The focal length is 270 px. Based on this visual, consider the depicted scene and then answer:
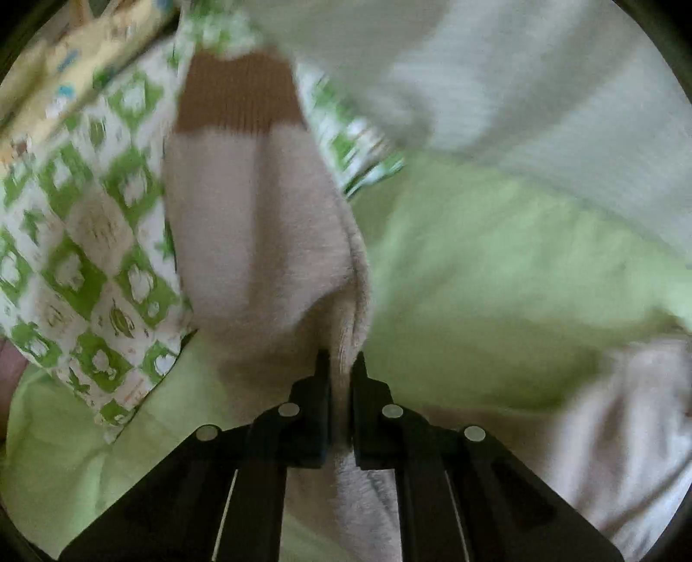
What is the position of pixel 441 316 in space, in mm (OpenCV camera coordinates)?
(54, 15, 139)

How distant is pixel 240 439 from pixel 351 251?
0.085m

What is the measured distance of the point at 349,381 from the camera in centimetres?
9.9

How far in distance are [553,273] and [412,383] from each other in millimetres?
114

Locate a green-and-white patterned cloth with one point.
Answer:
[87, 241]

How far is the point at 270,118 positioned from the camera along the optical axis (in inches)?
4.49

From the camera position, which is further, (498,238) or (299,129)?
(498,238)

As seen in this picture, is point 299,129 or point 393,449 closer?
point 393,449

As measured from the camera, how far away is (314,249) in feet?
0.376

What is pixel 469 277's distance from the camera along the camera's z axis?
14.2 cm

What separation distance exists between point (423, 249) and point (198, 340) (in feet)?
0.514

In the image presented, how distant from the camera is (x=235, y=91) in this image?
0.113 metres

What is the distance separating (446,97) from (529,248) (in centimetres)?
11.6

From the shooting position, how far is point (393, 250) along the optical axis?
0.157 metres

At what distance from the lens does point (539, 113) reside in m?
0.111

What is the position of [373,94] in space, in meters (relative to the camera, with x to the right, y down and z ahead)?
(0.023, -0.145, 0.161)

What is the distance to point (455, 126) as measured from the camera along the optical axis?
15.6 cm

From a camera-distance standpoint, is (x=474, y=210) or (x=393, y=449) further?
(x=474, y=210)
